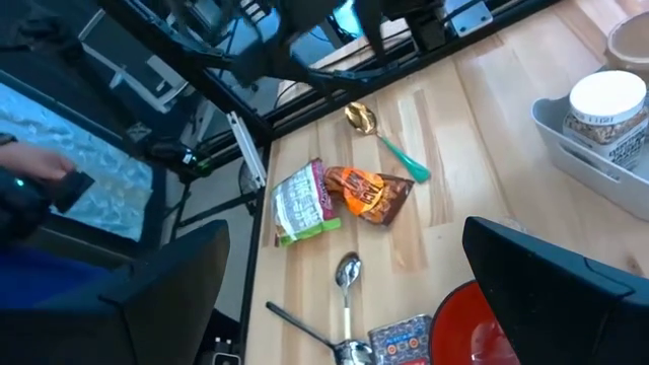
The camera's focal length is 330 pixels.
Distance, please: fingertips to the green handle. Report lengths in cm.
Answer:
35.3 centimetres
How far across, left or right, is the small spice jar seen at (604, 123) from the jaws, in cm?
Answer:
Right by 20.5 centimetres
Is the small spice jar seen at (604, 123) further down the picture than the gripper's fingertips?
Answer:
No
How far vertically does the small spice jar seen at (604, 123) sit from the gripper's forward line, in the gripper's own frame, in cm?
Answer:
Up by 0.8 centimetres
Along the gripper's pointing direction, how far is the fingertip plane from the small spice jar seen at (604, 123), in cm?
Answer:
15.4 centimetres
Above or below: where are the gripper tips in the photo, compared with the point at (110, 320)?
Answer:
Above
